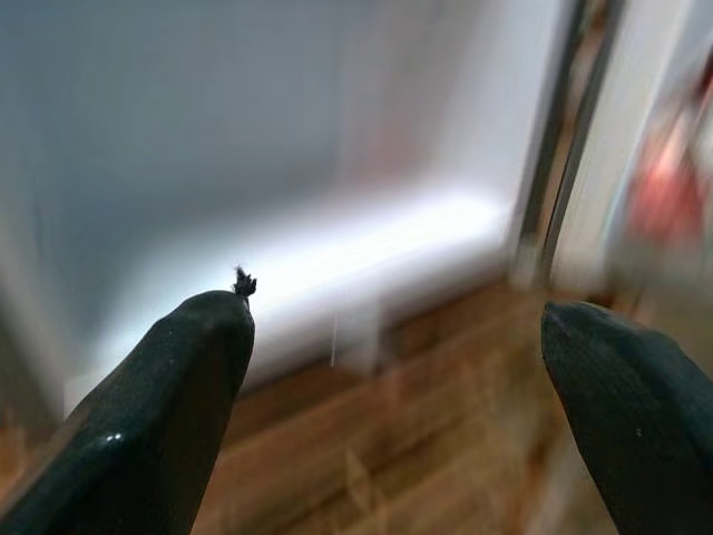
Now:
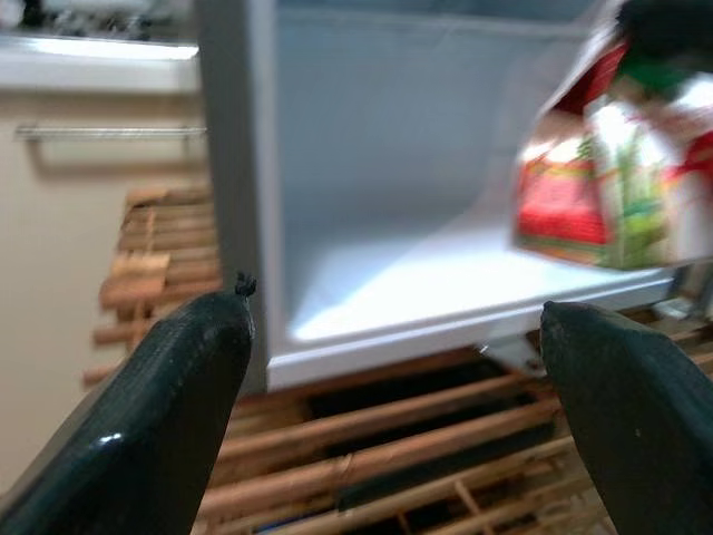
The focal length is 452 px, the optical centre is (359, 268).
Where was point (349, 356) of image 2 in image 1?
hidden
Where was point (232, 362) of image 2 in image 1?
on the gripper
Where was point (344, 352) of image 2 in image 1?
hidden
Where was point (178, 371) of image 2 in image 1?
on the gripper
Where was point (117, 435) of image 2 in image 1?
on the gripper
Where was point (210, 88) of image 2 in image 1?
out of view
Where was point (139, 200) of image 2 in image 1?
out of view
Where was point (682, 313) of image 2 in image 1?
hidden
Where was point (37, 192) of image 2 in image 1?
out of view
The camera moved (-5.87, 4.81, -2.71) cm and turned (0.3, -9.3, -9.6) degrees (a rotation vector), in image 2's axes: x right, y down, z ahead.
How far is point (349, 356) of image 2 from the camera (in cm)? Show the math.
Match in image 1: hidden, so can't triangulate
Estimated depth ≈ 29.8 cm
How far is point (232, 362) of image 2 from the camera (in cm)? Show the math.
Match in image 1: it moves with the camera, so can't triangulate
Estimated depth ≈ 8.4 cm
